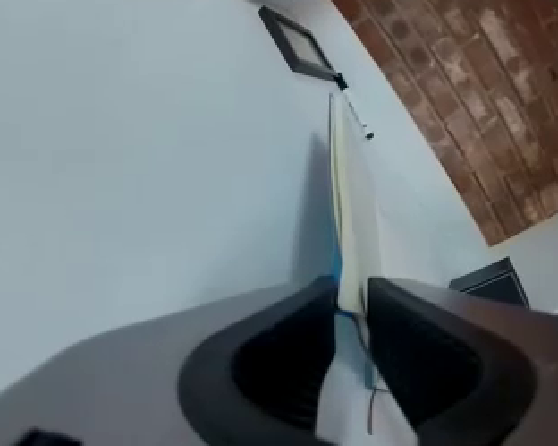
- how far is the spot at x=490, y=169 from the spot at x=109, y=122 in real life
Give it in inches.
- 27.1 in
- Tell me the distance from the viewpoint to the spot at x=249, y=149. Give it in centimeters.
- Roughly 21.8 cm from the viewpoint.
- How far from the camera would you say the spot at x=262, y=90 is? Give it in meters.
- It's 0.262 m away.
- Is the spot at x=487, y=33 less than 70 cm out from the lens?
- yes
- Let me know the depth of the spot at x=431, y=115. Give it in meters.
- The depth is 0.498 m.
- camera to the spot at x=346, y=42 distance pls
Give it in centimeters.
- Close to 42.4 cm.
